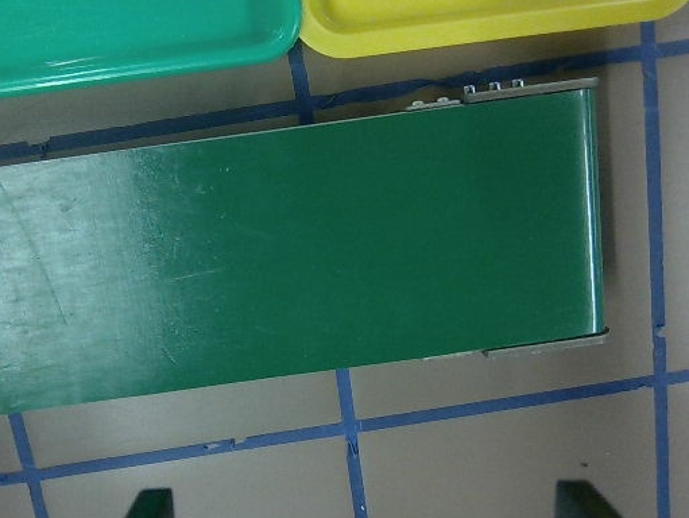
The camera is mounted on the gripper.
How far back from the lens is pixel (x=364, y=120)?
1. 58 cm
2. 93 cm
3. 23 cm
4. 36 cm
4
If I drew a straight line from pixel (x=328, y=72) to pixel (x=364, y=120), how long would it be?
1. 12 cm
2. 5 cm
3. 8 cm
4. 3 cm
3
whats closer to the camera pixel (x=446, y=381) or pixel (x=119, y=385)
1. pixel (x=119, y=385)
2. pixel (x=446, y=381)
1
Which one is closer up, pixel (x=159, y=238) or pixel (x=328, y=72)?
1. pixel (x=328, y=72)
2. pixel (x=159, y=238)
2
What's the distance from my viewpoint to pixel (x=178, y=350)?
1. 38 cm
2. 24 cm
1
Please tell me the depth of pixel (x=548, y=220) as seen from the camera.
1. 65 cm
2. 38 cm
2
